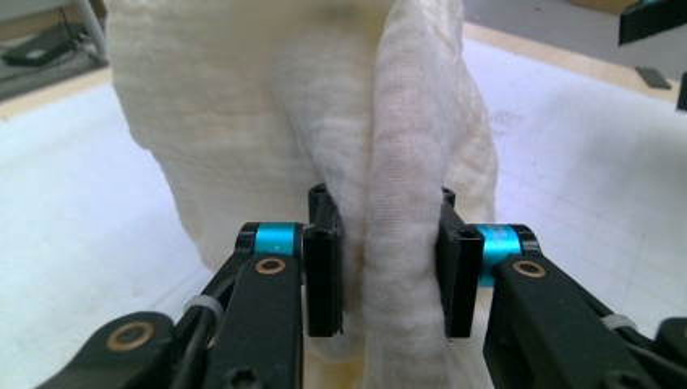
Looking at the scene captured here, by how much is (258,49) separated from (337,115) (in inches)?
1.59

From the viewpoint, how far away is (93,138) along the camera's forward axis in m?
0.260

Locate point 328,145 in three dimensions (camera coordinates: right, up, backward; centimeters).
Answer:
(-0.4, 1.3, -9.6)

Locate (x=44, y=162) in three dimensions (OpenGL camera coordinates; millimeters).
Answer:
(-206, 22, -240)

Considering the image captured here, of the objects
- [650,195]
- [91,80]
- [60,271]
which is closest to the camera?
[60,271]

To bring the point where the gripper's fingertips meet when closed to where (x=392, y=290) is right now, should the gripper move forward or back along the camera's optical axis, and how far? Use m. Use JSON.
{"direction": "back", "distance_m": 0.033}

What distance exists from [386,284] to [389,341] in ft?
0.043

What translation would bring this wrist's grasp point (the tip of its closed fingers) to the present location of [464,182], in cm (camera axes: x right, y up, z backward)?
(3.3, 1.2, -1.0)

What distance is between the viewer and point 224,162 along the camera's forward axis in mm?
133

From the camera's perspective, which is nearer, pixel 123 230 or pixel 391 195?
pixel 391 195

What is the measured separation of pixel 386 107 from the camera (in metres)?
0.086

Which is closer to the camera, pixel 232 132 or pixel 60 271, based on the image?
pixel 232 132

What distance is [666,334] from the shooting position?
57mm

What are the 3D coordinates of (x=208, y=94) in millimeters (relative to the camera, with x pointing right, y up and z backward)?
(-47, 35, -122)

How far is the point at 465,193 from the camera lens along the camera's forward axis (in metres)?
0.125

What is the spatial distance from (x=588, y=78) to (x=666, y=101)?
0.066 meters

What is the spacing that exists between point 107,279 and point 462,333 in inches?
7.08

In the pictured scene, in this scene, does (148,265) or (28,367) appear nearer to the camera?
(28,367)

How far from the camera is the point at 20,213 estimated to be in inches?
8.21

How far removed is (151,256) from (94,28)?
1851mm

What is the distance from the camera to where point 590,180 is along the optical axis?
24.3 cm

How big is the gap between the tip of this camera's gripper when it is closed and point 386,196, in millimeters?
32

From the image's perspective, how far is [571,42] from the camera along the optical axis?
2.029 metres

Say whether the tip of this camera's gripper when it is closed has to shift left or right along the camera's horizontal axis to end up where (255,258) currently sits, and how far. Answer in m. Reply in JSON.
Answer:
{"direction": "left", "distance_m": 0.028}

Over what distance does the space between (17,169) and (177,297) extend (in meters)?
0.164

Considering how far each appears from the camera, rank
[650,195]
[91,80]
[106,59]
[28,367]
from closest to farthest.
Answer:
[28,367], [650,195], [91,80], [106,59]

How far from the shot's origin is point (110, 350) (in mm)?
50
